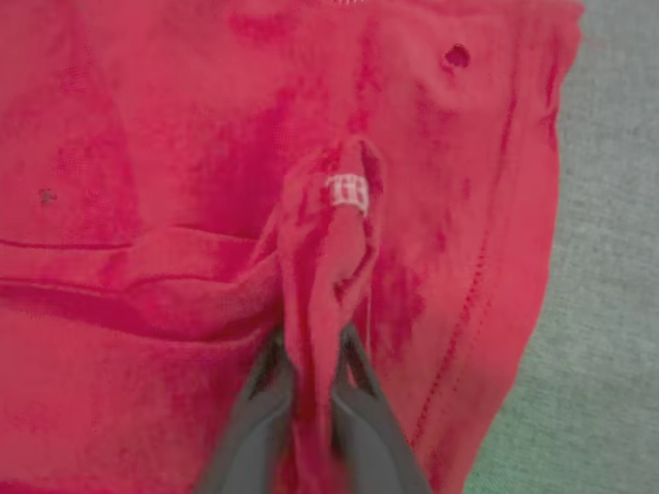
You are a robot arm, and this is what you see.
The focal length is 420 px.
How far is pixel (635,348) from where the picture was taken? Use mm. 116
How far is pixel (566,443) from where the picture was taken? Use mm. 109
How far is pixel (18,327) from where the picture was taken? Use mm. 105
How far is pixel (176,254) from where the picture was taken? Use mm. 108
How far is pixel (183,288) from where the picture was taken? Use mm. 104
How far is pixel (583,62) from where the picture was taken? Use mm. 146
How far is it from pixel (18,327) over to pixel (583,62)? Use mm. 189
